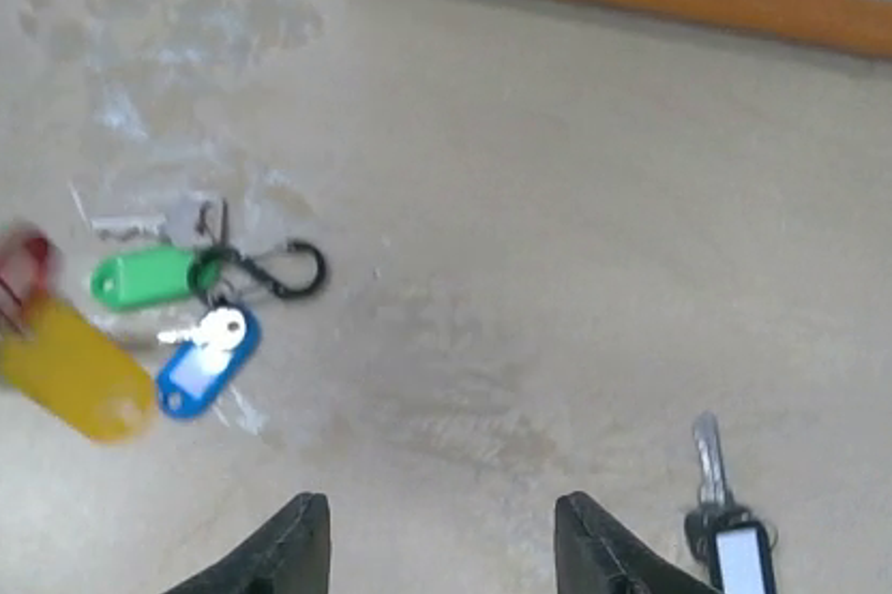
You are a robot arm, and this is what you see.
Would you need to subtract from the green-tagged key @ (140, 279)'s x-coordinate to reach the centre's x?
no
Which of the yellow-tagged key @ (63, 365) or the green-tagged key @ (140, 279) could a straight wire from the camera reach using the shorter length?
the yellow-tagged key
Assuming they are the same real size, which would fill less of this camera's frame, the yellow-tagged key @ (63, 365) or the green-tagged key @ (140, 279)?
the green-tagged key
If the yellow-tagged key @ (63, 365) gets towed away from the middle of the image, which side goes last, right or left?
right
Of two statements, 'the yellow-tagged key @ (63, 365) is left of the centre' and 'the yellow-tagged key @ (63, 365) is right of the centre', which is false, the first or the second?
the second
